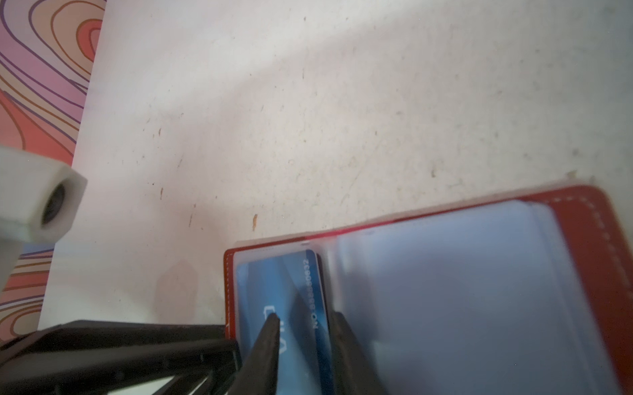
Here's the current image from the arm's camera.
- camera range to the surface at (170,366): 8.8 cm.
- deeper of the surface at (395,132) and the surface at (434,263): The surface at (395,132).
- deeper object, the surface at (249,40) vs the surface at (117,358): The surface at (249,40).
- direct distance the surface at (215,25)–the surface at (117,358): 23.1 cm.
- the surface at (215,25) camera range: 19.3 cm.
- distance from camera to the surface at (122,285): 20.9 cm.
